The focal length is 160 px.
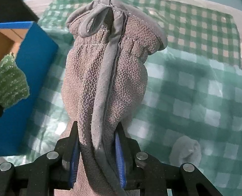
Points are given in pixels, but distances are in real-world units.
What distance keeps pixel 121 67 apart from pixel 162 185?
0.073 m

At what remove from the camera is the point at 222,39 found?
0.624m

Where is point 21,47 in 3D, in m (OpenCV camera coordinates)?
(-0.190, -0.098, 0.246)

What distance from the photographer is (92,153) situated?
97 mm

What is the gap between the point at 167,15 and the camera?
695 mm

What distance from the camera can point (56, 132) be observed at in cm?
30.9

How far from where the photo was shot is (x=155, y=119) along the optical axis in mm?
288

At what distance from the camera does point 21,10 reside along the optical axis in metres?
0.911

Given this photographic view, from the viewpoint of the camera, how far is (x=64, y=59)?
345mm

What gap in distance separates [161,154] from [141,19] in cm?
24.1

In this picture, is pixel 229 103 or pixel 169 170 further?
pixel 229 103

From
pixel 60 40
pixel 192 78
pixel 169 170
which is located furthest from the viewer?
pixel 60 40

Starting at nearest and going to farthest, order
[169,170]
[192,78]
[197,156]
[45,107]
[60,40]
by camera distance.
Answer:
[169,170]
[197,156]
[192,78]
[45,107]
[60,40]

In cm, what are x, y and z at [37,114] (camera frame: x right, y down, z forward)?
(-19.2, 4.2, 32.4)

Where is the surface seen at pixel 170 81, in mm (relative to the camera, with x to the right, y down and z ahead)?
(100, -31, 299)

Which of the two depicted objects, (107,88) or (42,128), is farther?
(42,128)

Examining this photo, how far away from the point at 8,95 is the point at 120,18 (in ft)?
0.482

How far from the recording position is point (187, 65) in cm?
30.0

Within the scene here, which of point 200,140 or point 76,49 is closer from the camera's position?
point 76,49

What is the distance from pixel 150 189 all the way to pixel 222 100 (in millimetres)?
292

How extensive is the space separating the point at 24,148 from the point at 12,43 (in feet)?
1.125

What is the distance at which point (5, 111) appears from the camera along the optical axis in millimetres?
243

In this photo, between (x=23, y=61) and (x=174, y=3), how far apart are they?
789mm
